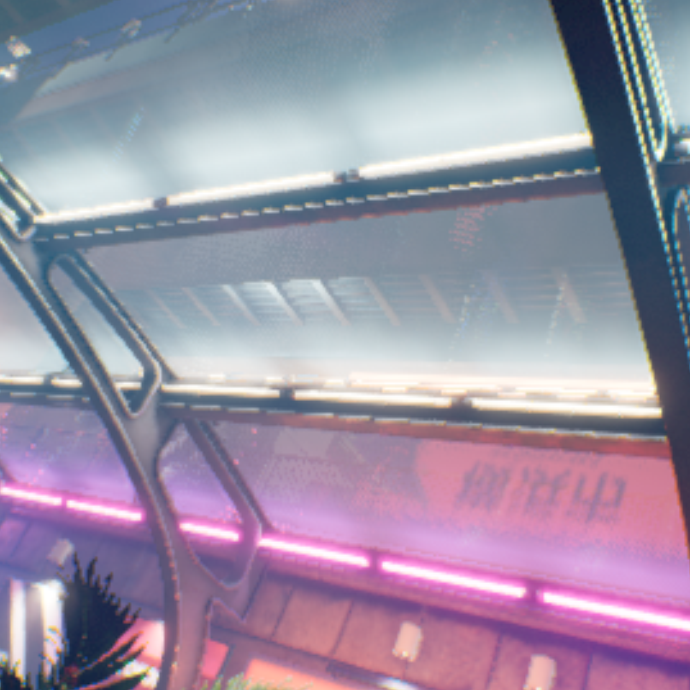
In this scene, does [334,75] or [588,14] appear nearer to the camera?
[588,14]

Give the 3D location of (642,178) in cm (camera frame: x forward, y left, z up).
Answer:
(519, -186, 106)

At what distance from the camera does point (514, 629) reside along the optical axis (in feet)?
37.1

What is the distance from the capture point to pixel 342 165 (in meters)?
19.5

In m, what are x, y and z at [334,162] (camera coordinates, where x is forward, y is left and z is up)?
(19.57, 0.29, 4.43)

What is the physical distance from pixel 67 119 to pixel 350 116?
9.04 meters

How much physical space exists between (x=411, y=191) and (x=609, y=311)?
14580 millimetres

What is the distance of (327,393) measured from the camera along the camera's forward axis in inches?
377

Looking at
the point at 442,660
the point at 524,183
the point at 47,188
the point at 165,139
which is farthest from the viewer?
the point at 47,188

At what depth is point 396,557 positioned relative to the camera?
462 inches

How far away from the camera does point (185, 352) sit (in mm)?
27451

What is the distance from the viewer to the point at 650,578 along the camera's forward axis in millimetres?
10968

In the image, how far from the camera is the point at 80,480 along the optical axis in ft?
58.6

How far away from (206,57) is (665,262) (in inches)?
619

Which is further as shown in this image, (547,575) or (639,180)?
(547,575)

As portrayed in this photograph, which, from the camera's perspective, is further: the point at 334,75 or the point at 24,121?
the point at 24,121

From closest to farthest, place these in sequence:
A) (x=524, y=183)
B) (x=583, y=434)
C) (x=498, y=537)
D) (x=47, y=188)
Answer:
(x=524, y=183)
(x=583, y=434)
(x=498, y=537)
(x=47, y=188)

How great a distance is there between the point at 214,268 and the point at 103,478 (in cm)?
703

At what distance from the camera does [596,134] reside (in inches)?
201

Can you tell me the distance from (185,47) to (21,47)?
66.4 feet

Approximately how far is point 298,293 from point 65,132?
317 inches

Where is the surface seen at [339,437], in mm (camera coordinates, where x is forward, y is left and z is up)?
(51116, 443, -5569)

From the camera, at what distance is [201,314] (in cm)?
2779
